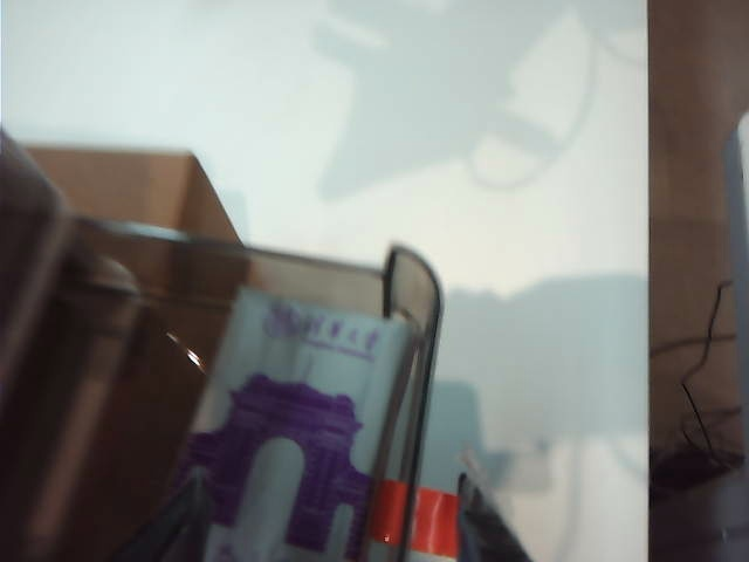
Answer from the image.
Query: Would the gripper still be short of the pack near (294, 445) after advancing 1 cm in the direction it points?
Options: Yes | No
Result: Yes
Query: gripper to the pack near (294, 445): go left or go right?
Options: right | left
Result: left
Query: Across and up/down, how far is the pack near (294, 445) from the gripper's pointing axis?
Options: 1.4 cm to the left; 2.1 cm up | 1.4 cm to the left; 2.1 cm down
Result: 1.4 cm to the left; 2.1 cm down
